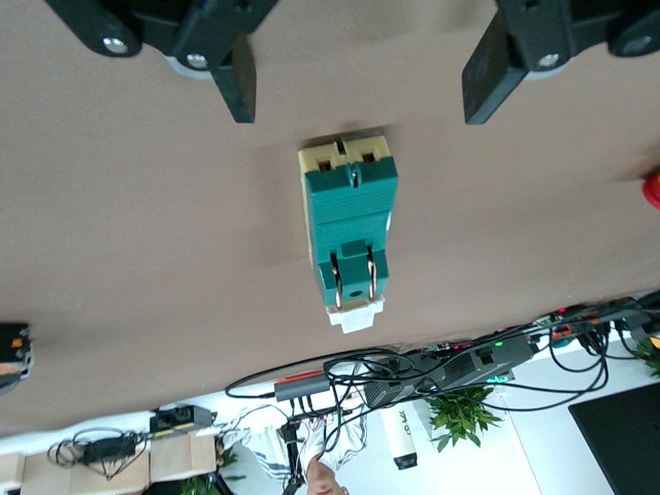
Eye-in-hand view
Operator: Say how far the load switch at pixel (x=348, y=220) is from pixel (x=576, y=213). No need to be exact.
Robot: 0.24 metres
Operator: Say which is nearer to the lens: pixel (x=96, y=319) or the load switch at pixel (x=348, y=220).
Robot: the load switch at pixel (x=348, y=220)
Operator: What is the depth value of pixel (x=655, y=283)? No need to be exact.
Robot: 0.66 metres
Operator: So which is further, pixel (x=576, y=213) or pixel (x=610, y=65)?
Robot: pixel (x=576, y=213)
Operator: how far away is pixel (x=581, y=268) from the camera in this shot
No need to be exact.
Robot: 0.49 metres
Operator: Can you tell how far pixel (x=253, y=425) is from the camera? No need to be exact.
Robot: 1.06 metres
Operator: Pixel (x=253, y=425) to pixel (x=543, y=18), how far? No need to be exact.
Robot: 1.14 metres
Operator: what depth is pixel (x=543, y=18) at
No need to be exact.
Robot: 0.08 metres
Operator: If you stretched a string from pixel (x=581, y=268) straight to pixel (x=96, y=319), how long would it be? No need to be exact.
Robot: 0.52 metres
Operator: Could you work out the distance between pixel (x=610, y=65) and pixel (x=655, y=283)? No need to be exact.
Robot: 0.64 metres
